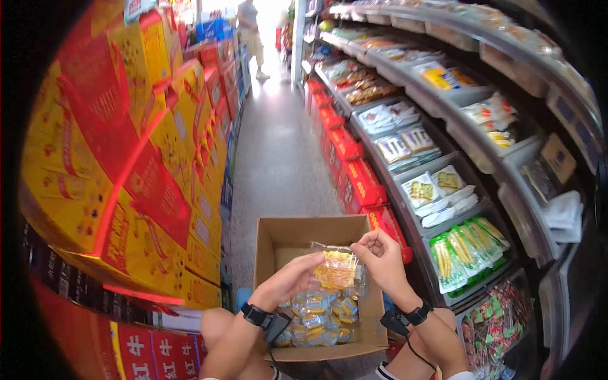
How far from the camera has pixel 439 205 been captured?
54.8cm

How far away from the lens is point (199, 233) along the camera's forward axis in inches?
22.90

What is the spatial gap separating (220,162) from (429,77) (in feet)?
3.376

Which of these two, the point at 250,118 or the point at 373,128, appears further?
the point at 250,118

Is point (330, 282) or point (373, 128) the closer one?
point (330, 282)

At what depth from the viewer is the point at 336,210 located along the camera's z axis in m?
1.160

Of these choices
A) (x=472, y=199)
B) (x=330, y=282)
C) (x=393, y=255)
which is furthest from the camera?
(x=472, y=199)

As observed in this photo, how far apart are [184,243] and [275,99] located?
229.7 cm

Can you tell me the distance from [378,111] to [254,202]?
874 mm

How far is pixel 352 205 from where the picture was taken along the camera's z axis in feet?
3.148

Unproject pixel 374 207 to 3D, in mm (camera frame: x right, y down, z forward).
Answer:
(248, 43, 797)

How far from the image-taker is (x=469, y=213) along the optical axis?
19.51 inches

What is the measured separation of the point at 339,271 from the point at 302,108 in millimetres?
1930

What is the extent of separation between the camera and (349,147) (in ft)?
3.272

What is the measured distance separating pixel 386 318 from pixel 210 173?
0.864 metres

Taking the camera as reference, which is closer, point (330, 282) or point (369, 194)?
point (330, 282)

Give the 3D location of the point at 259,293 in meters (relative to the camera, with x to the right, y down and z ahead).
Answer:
(-0.106, 0.182, 0.324)

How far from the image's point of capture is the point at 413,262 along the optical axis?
700 mm

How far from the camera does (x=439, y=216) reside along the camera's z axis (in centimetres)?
52.9

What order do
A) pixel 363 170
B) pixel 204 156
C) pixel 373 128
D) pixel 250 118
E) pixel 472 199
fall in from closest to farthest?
pixel 472 199 < pixel 204 156 < pixel 373 128 < pixel 363 170 < pixel 250 118

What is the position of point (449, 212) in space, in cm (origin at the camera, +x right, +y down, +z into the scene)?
(42.8, 4.9, 51.6)

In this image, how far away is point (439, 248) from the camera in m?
0.486

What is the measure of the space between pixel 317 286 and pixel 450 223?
1.505 feet
